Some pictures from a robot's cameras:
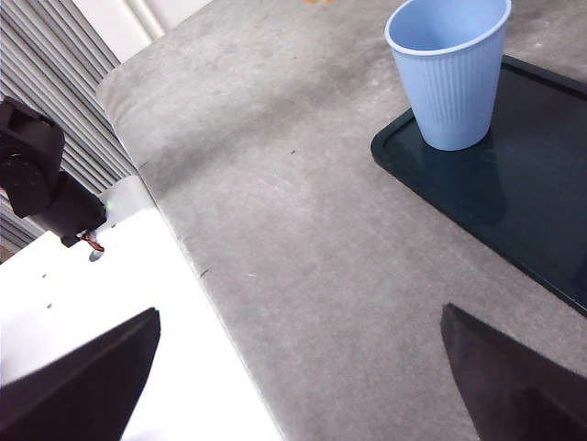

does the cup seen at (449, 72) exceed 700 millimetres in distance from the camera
no
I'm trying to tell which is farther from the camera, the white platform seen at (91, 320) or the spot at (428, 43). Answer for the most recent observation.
the white platform seen at (91, 320)
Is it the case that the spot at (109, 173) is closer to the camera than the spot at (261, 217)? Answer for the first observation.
no
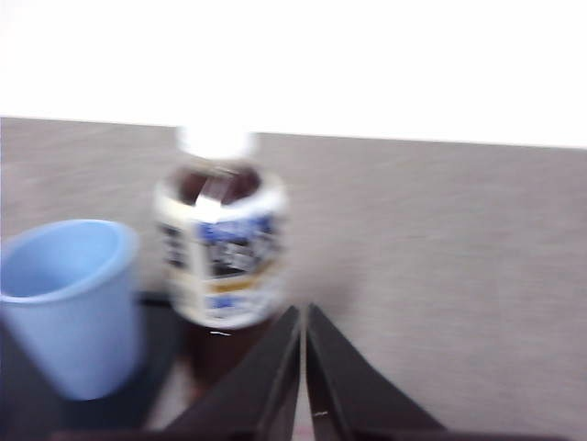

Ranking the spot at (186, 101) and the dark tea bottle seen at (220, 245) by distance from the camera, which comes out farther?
the spot at (186, 101)
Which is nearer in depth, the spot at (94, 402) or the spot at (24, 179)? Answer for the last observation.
the spot at (94, 402)
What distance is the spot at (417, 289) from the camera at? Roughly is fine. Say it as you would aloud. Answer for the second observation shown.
three hundred ninety-nine millimetres
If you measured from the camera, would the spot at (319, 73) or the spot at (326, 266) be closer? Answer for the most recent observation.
the spot at (326, 266)
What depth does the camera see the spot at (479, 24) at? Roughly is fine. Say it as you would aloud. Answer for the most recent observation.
five hundred eighty-nine millimetres
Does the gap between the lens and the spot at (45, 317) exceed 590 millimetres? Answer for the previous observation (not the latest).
no
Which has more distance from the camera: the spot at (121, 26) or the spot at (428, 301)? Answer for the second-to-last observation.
the spot at (121, 26)
